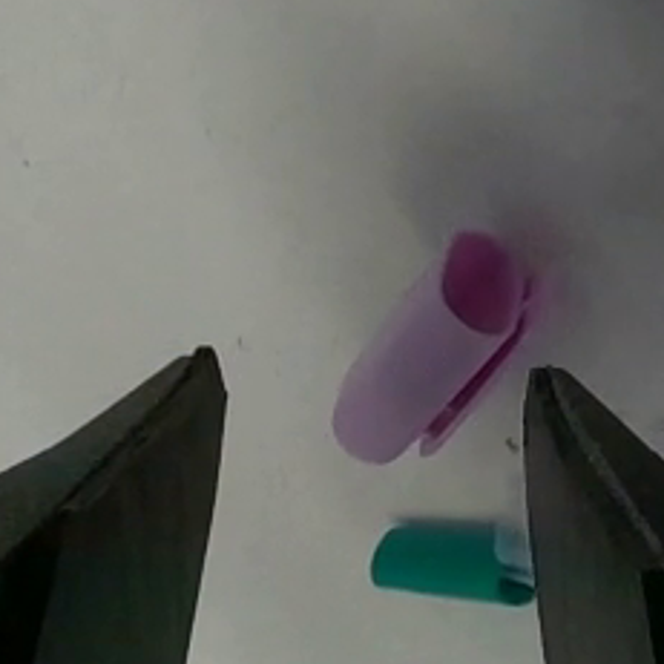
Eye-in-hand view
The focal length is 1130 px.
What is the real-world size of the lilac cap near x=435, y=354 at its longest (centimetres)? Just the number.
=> 4.3
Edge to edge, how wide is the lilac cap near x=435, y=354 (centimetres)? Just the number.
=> 2.0
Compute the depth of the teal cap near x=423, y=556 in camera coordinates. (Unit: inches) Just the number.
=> 8.2
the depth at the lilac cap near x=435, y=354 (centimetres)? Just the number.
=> 17.5
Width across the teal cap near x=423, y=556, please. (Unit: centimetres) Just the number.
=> 1.3
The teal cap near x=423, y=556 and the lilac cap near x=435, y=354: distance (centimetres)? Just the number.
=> 5.2
